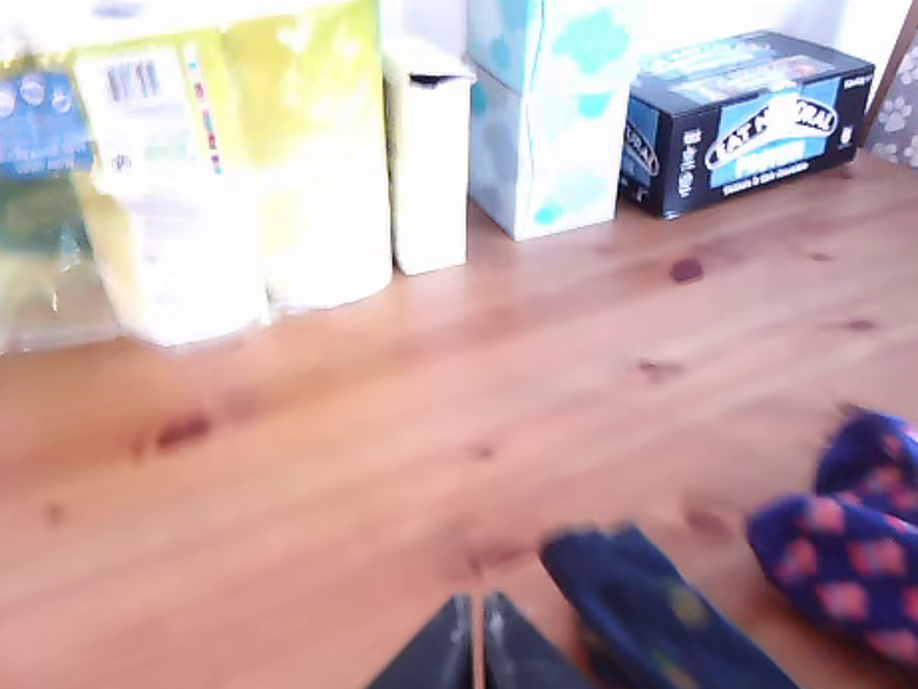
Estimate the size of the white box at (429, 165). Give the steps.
Real span ≈ 16.7 cm
Opposite edges: (429, 44), (429, 269)
Apparent span = 269 − 44 = 225 px
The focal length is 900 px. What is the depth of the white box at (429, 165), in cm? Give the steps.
Distance = focal length × real span ÷ apparent span = 900 × 16.7 ÷ 225 = 66.8 cm
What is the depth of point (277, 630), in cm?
44.9
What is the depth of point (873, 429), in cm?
49.5
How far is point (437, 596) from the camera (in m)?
0.463
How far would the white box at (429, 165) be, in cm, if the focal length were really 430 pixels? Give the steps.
Distance = focal length × real span ÷ apparent span = 430 × 16.7 ÷ 225 = 31.9 cm
